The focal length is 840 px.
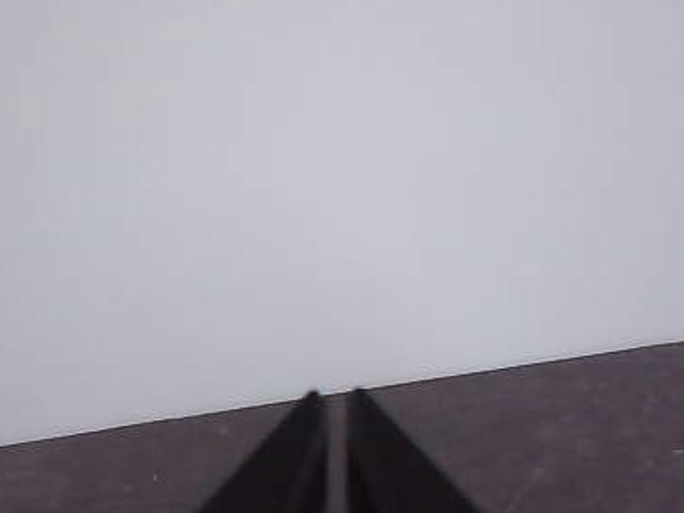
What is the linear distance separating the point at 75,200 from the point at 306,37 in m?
0.243

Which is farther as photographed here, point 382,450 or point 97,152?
point 97,152

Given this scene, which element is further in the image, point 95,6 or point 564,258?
point 564,258

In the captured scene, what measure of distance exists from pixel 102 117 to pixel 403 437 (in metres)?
0.649

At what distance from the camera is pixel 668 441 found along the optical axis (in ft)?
1.993

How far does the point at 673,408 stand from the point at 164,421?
1.393 ft

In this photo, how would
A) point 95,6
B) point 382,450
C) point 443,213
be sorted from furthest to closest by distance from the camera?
point 443,213
point 95,6
point 382,450

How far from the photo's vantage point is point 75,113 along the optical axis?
701 millimetres

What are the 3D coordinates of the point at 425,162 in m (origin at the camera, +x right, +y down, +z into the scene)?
(0.074, -0.084, 0.739)

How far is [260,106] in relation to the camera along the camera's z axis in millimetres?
716

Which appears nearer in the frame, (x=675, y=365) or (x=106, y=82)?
(x=106, y=82)

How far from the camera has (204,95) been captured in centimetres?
70.9

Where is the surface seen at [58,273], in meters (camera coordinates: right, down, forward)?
(-0.244, 0.014, 0.723)

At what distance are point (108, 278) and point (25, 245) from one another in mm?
75

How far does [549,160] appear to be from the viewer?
0.749 meters

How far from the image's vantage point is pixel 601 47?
73.4 centimetres

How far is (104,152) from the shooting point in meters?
0.709

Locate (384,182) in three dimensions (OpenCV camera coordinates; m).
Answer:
(0.038, -0.066, 0.739)

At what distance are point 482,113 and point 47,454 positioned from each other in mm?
471

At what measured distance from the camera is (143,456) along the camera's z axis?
68.1cm

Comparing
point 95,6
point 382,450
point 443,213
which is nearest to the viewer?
point 382,450

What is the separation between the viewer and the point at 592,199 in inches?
29.88

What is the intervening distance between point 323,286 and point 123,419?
213 mm
